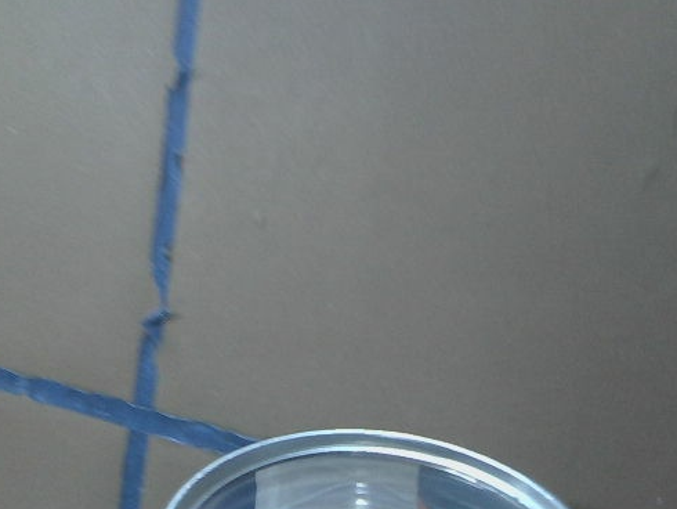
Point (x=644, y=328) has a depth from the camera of 7.3 inches.
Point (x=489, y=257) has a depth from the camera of 8.0 inches.
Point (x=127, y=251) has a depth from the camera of 9.9 inches.
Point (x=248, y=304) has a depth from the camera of 9.1 inches.
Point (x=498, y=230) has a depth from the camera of 8.0 inches.
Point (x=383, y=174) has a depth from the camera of 8.5 inches.
